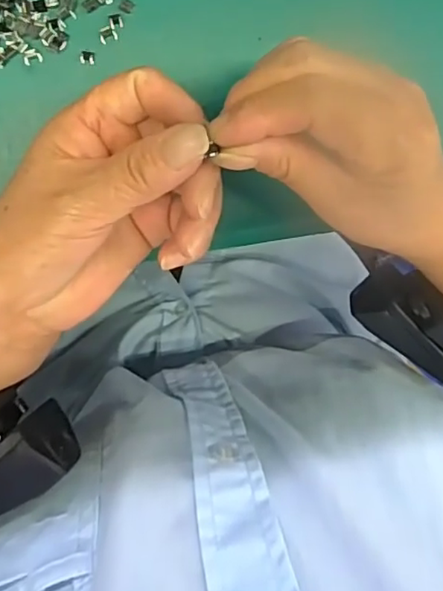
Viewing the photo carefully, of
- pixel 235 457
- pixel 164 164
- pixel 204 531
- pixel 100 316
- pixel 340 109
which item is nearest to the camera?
pixel 340 109

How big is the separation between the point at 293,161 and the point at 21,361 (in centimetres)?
14.7

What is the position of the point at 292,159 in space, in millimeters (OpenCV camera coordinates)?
(27, -53, 212)

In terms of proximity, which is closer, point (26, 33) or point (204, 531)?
point (204, 531)

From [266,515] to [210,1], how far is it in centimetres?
24.0

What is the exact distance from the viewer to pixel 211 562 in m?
0.224

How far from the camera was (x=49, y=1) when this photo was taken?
0.878ft

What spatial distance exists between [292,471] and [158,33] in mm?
220

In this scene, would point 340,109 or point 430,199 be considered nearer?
point 340,109

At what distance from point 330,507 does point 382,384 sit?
8.0 cm

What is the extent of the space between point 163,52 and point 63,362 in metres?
0.241

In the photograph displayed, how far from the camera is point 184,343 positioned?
16.02 inches

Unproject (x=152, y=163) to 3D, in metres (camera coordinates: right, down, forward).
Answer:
(-0.026, -0.050, 0.209)

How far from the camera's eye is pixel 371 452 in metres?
0.271

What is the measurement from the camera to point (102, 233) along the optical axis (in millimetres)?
222

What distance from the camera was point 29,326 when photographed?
0.250 m

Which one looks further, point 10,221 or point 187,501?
point 187,501

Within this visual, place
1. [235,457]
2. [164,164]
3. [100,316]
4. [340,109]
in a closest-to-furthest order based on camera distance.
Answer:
[340,109]
[164,164]
[235,457]
[100,316]

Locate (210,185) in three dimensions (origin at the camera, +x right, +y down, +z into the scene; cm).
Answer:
(-0.5, -4.5, 22.4)

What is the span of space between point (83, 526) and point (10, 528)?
0.038m

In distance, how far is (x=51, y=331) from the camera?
0.855ft

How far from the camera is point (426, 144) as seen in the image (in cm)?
19.9

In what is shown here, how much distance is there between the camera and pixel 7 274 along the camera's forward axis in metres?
0.228
